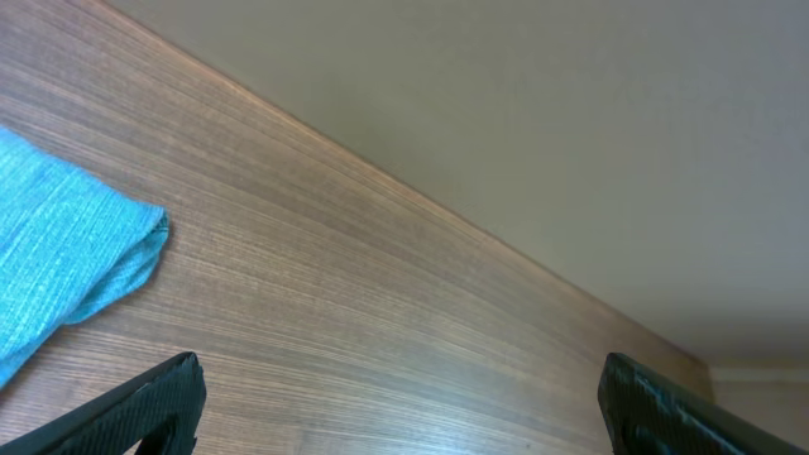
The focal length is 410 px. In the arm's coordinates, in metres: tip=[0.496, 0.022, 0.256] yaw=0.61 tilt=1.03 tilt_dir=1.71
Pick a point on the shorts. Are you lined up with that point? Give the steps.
Shorts: pixel (63, 273)
Spot straight below the gripper: (177, 395)
Offset right in the picture ≈ -0.082 m
Offset up in the picture ≈ 0.063 m
Picture right, in the arm's axes = (cos(yaw), sin(yaw)) = (cos(0.61), sin(0.61)) = (0.820, 0.573)
Picture up, in the arm's axes = (-sin(yaw), cos(yaw)) = (-0.573, 0.820)
Move = offset right * picture right + offset up * picture up = -0.082 * (0.820, 0.573) + 0.063 * (-0.573, 0.820) = (-0.103, 0.005) m
Target = tip + move = (0.496, 0.022) + (-0.103, 0.005) = (0.393, 0.027) m
Distance to move = sqrt((-0.103)^2 + 0.005^2) = 0.103 m
Lined up (within 0.02 m)? 0.103 >= 0.02, so no
